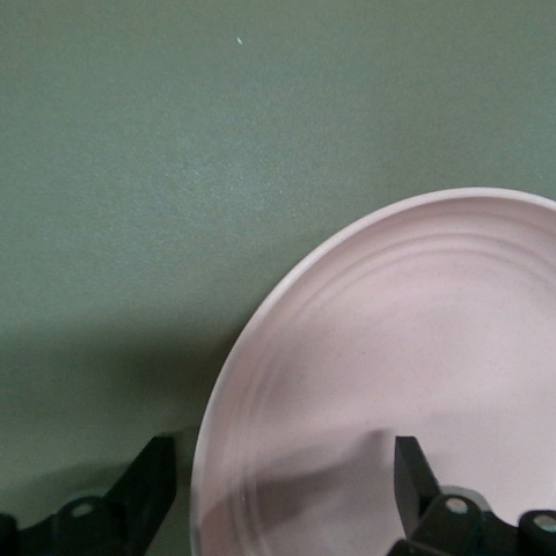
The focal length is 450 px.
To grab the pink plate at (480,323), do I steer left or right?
right
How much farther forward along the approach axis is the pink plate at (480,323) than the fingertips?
1.6 cm
